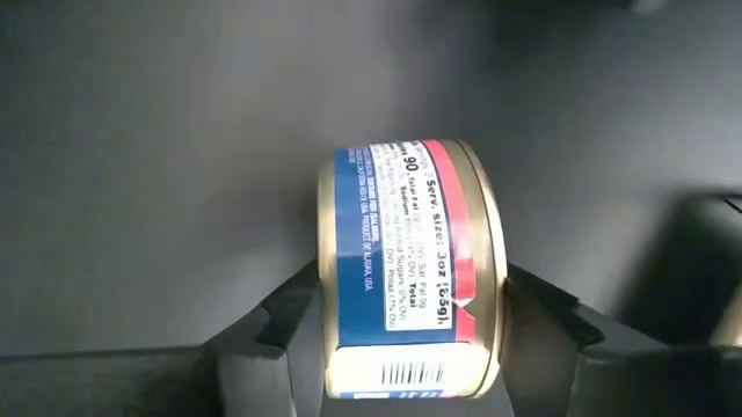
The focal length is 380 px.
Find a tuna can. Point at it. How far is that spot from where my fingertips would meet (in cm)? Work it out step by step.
Where the fingertips would meet: pixel (415, 273), depth: about 10.9 cm
Tuna can: pixel (408, 255), depth: about 8.3 cm
Forward = object depth - fingertip depth = 8.3 - 10.9 = -2.6 cm
Right of the fingertips: about -0.4 cm
Down from the fingertips: about -0.8 cm
Distance = sqrt(forward^2 + right^2 + down^2) = sqrt((-2.6)^2 + (-0.4)^2 + (-0.8)^2) = 2.7 cm
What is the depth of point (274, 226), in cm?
19.9
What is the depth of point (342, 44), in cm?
19.9
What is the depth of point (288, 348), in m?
0.06
